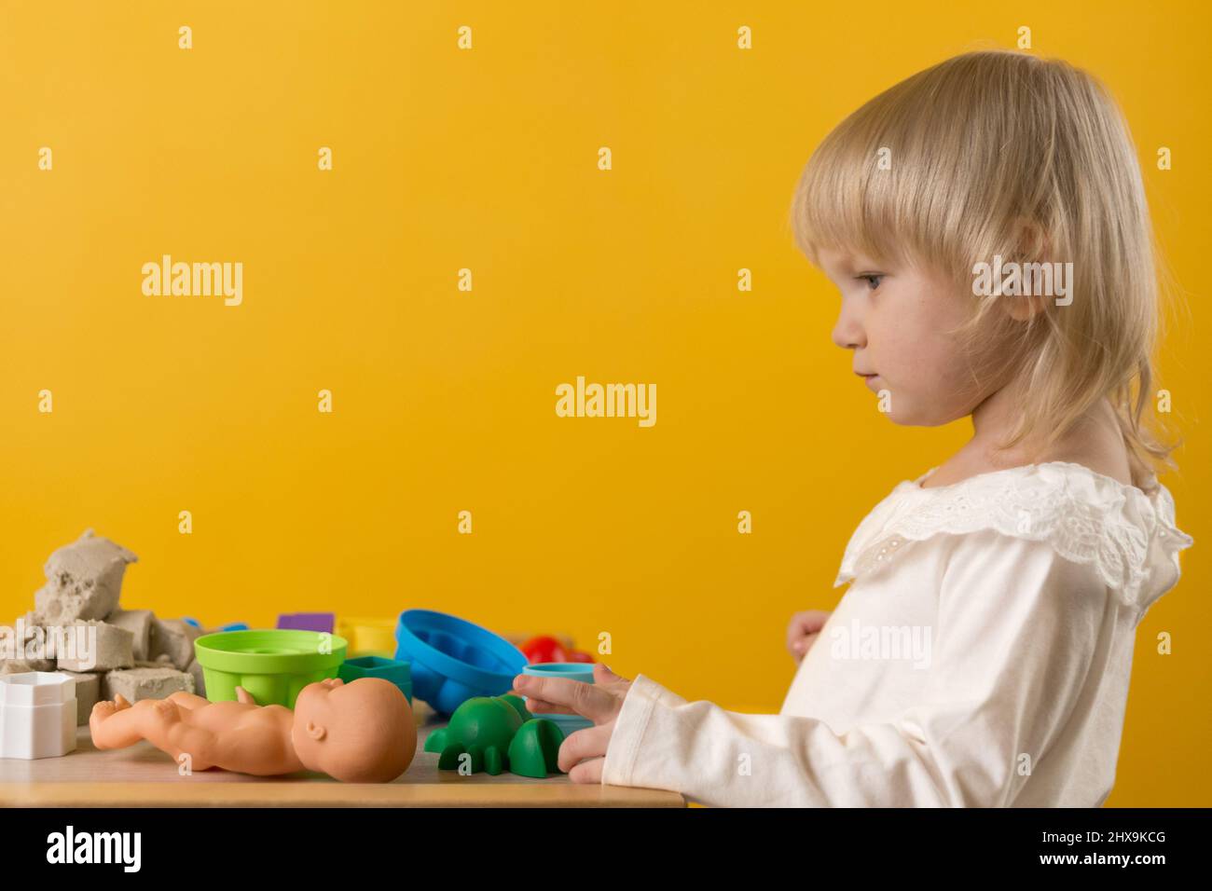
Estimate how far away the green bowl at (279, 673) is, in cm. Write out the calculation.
Opposite edges: (193, 646), (347, 653)
True size ≈ 10.8 cm
Apparent size = sqrt((347 - 193)^2 + (653 - 646)^2) = 154 px
Focal length ≈ 1210 px
Distance = focal length * true size / apparent size = 1210 * 10.8 / 154 = 84.9 cm
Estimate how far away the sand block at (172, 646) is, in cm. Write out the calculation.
Opposite edges: (151, 620), (201, 633)
True size ≈ 4.2 cm
Apparent size = sqrt((201 - 151)^2 + (633 - 620)^2) = 52 px
Distance = focal length * true size / apparent size = 1210 * 4.2 / 52 = 97.7 cm
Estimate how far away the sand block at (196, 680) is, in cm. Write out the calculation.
Opposite edges: (196, 657), (203, 696)
True size ≈ 3.2 cm
Apparent size = sqrt((203 - 196)^2 + (696 - 657)^2) = 40 px
Distance = focal length * true size / apparent size = 1210 * 3.2 / 40 = 96.8 cm
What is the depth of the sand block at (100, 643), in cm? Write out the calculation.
Opposite edges: (57, 647), (133, 647)
True size ≈ 5.7 cm
Apparent size = 133 - 57 = 76 px
Distance = focal length * true size / apparent size = 1210 * 5.7 / 76 = 90.8 cm
